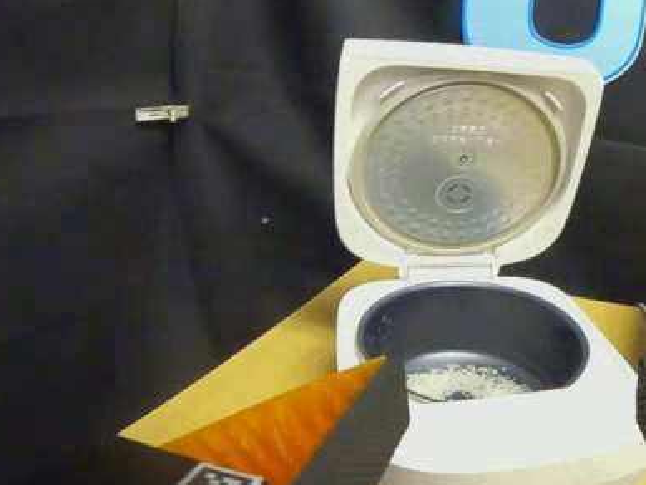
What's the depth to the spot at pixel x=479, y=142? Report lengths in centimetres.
Roughly 45 centimetres.

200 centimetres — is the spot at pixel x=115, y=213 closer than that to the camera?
Yep.

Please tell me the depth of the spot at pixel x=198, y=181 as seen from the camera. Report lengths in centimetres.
Roughly 103 centimetres.

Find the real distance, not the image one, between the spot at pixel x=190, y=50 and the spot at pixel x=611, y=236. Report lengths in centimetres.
Roughly 83 centimetres.

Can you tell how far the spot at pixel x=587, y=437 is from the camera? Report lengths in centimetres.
Roughly 30 centimetres.

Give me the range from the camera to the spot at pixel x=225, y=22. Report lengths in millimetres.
Roughly 897 millimetres.

